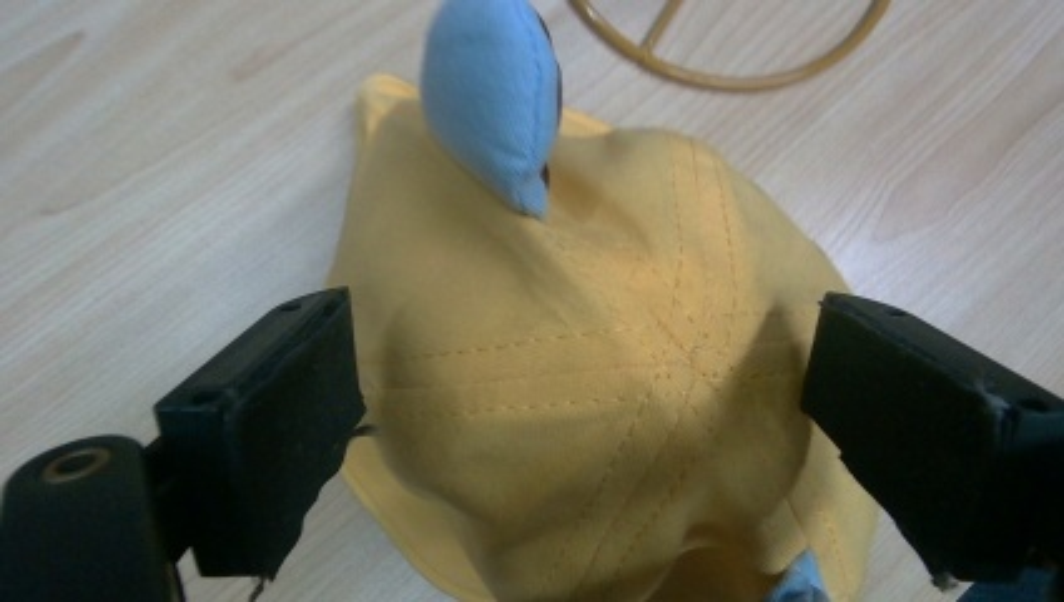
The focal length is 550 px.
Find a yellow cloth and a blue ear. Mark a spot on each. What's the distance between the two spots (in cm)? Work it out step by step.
Yellow cloth: pixel (595, 462), depth ≈ 8.3 cm
Blue ear: pixel (490, 68), depth ≈ 8.2 cm
Offset in the image plane ≈ 6.2 cm
Depth offset = 8.3 − 8.2 = 0.1 cm
Total distance = √(offset in the image plane² + depth offset²) = √(6.2² + 0.1²) = 6.2 cm
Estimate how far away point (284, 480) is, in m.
0.07
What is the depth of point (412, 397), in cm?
9.1
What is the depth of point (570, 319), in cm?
8.3
